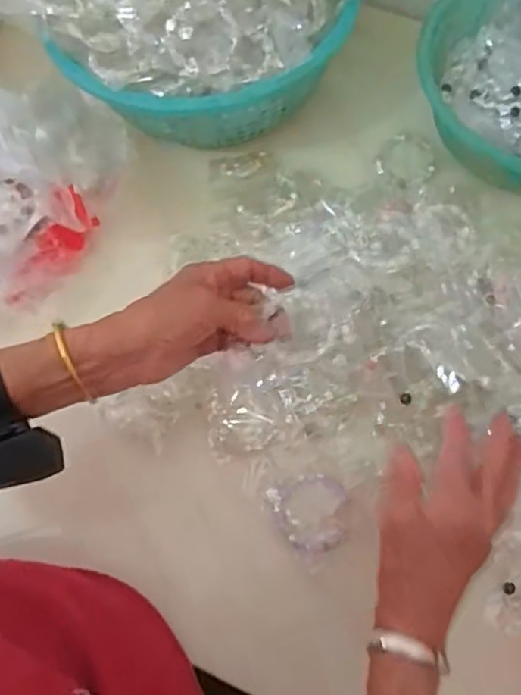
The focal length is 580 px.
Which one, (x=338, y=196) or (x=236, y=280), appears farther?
(x=338, y=196)

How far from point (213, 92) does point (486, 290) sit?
29.8 cm

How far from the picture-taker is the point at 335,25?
1.734ft

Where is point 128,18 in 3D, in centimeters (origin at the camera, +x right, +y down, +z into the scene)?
(-11.1, -28.0, 50.3)

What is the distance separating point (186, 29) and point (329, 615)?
49.4cm

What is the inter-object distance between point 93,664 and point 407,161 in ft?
1.691

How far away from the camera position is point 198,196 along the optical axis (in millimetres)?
587

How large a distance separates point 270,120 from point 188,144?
90 millimetres

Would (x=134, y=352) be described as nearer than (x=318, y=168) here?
Yes

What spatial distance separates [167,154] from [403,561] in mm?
455

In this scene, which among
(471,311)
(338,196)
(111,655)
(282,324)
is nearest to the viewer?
(111,655)

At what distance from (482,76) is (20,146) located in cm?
40.6

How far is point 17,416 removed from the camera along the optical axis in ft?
1.291

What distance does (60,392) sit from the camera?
39.4 cm

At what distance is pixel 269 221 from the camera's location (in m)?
0.551

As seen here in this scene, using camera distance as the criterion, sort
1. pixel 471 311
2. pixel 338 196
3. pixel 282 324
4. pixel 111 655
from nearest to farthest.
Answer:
pixel 111 655
pixel 282 324
pixel 471 311
pixel 338 196

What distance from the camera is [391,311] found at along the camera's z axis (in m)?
0.481

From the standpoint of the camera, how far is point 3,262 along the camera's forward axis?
1.780ft

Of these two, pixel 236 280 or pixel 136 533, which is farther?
pixel 136 533

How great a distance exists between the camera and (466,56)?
549mm

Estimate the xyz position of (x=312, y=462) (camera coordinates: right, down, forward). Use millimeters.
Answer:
(44, 96, 483)

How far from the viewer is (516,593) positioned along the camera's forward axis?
17.28 inches

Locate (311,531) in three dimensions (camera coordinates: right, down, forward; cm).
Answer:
(4.2, 14.8, 46.8)
